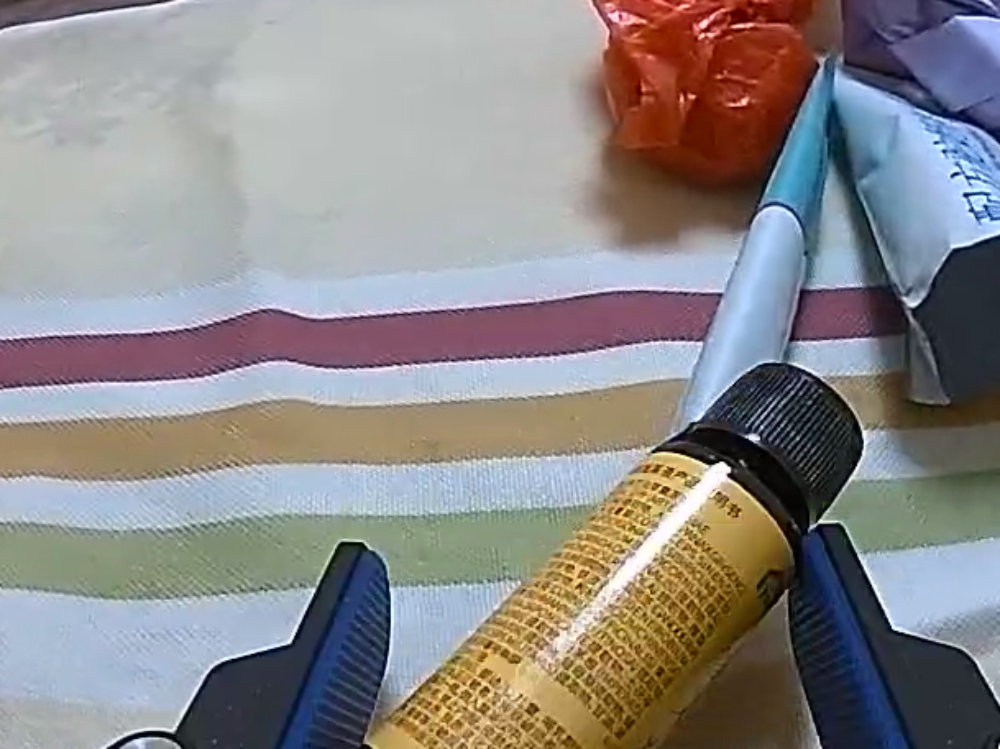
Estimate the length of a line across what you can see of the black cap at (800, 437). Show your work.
Physical size ≈ 1.8 cm
Edge pixels: (734, 381), (848, 478)
Size in pixels = √((848 − 734)² + (478 − 381)²) = 150 px
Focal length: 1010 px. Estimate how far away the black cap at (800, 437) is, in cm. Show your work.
Distance = focal length × physical size / size in pixels = 1010 × 1.8 / 150 = 12.1 cm
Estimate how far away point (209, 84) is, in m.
0.219
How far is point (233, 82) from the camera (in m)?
0.219
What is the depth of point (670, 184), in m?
0.194
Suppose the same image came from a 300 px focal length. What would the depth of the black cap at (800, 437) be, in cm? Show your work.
Distance = focal length × physical size / size in pixels = 300 × 1.8 / 150 = 3.6 cm
